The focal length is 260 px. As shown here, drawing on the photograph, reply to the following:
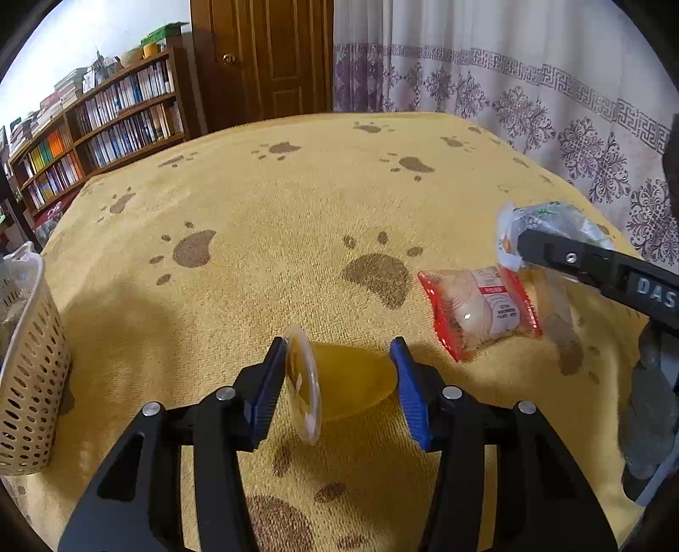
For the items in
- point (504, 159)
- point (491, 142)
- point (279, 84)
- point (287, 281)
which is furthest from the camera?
point (279, 84)

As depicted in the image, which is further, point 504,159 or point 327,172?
point 504,159

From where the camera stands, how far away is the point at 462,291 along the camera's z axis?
0.129m

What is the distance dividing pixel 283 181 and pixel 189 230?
0.104 m

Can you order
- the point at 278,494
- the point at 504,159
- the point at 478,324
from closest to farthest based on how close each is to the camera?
the point at 278,494
the point at 478,324
the point at 504,159

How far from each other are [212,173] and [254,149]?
0.075 metres

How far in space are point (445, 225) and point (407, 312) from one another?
98 millimetres

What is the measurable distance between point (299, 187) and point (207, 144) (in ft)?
0.769

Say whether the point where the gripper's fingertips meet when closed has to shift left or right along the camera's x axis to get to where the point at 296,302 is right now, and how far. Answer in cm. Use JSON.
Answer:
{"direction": "left", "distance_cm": 2.4}

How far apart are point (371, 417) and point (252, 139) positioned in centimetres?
38.5

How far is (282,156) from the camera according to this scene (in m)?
0.289

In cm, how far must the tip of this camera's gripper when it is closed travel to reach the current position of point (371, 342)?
2.0

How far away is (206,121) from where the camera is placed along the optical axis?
1.255 metres

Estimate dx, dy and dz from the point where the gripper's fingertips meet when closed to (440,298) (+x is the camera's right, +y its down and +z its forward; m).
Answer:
(0.057, -0.023, 0.006)

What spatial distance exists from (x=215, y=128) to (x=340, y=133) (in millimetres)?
1426

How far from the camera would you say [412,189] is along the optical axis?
23.9 cm

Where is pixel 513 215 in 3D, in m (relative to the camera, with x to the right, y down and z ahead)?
(0.110, -0.039, 0.133)

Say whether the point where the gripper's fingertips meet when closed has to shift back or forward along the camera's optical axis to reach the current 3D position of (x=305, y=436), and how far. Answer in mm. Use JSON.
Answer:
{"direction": "back", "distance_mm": 36}

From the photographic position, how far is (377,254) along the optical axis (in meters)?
0.179

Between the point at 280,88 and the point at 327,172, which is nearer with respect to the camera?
the point at 327,172

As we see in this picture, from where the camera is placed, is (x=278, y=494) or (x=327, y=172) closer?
(x=278, y=494)

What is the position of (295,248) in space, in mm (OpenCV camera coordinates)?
(-29, -21, 183)

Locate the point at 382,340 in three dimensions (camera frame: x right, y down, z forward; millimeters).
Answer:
(24, 33, 137)

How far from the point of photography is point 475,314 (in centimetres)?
12.0

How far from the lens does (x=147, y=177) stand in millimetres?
273

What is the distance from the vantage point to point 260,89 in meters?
1.214

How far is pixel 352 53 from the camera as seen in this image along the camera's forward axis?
0.910 meters
